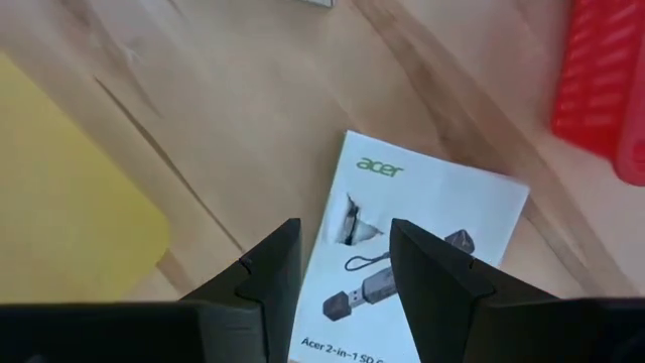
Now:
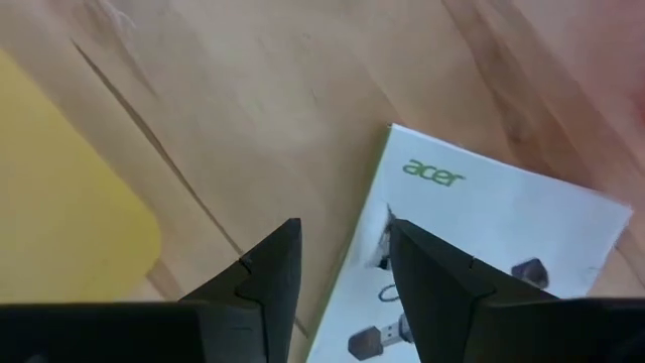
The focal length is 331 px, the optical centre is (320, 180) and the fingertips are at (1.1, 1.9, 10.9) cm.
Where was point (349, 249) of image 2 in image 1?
[320, 229]
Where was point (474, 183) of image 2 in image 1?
[411, 173]
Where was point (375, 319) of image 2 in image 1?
[343, 285]
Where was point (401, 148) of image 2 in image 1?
[354, 149]
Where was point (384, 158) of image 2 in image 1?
[342, 157]
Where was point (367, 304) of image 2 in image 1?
[336, 273]
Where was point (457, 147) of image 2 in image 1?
[397, 147]
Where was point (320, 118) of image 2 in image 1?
[292, 128]
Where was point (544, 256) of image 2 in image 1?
[469, 227]
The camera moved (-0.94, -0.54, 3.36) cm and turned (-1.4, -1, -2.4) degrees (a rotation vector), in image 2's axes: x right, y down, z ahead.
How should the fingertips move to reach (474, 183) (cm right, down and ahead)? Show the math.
Match in image 1: (411, 173)
Lens distortion: small
With the camera's turn undone = (411, 173) rotated by (1.4, 1, 2.4) degrees = (418, 169)
Disparity in x = 418 - 474 = -56 px
Pixels from centre = 418 - 320 = 98 px
Depth = (focal length * move right - pixels from centre * move ahead) / disparity = (331 * (-0.94) - 98 * 3.36) / (-56) = (-311.14 - 329.28) / (-56) = -640.42 / (-56) = 11.4 cm
Right of the camera = (x - centre x) * depth / focal length = (474 - 320) * 11.4 / 331 = 5.3 cm
Down from the camera = (y - centre y) * depth / focal length = (183 - 180) * 11.4 / 331 = 0.1 cm
From the fingertips = (right, down, depth) - fingertips = (5.3, 0.1, 11.4) - (1.1, 1.9, 10.9) = (4.2, -1.8, 0.5) cm
If I closed now, would that point be between the fingertips? maybe
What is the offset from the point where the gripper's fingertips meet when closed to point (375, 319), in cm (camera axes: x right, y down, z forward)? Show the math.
Match in image 1: (343, 285)
Lens distortion: small
With the camera's turn undone = (343, 285) rotated by (1.4, 1, 2.4) degrees = (344, 277)
Disparity in y = 277 - 319 = -42 px
Pixels from centre = 277 - 180 = 97 px
Depth = (focal length * move down - pixels from centre * move ahead) / disparity = (331 * (-0.54) - 97 * 3.36) / (-42) = (-178.74 - 325.92) / (-42) = -504.66 / (-42) = 12.0 cm
Right of the camera = (x - centre x) * depth / focal length = (375 - 320) * 12.0 / 331 = 2.0 cm
Down from the camera = (y - centre y) * depth / focal length = (319 - 180) * 12.0 / 331 = 5.0 cm
From the fingertips = (right, down, depth) - fingertips = (2.0, 5.0, 12.0) - (1.1, 1.9, 10.9) = (0.9, 3.1, 1.1) cm
If I closed now, would that point be between the fingertips? no
